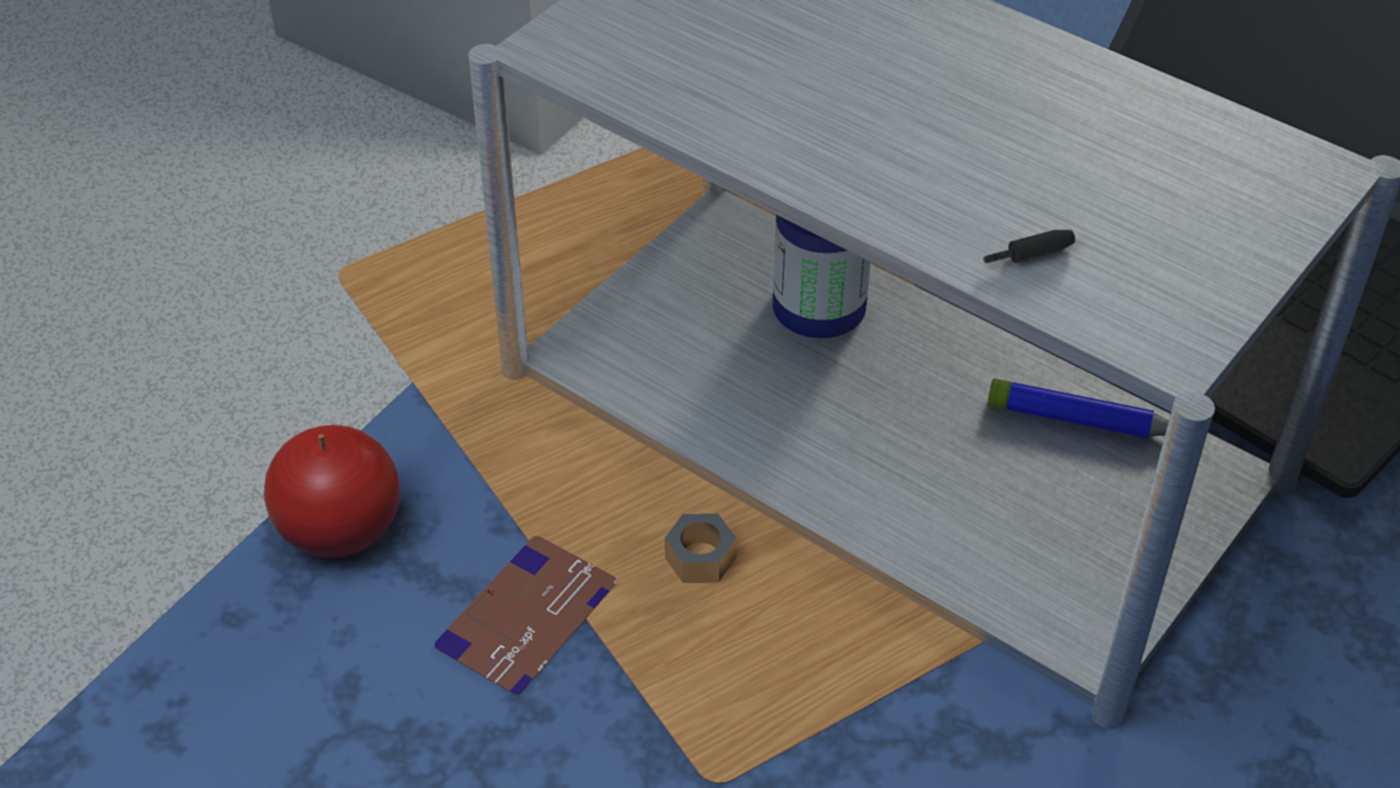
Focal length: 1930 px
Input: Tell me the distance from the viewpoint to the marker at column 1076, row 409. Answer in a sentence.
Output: The depth at the marker at column 1076, row 409 is 41.1 in.
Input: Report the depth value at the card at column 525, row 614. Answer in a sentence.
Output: Judging by eye, the card at column 525, row 614 is 38.5 in from the camera.
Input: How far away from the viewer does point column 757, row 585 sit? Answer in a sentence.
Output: Seen from the camera, point column 757, row 585 lies at a depth of 39.0 in.
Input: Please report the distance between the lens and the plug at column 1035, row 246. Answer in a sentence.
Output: The distance from the camera to the plug at column 1035, row 246 is 32.6 in.
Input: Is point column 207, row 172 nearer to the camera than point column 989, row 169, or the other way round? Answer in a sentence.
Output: Of point column 989, row 169 and point column 207, row 172, the lower depth value goes to point column 989, row 169.
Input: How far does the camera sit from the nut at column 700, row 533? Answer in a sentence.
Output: Relative to the camera, the nut at column 700, row 533 sits at a depth of 39.5 in.
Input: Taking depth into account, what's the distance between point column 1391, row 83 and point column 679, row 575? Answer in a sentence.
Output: A straight line from point column 1391, row 83 to point column 679, row 575 would be 21.2 in long.
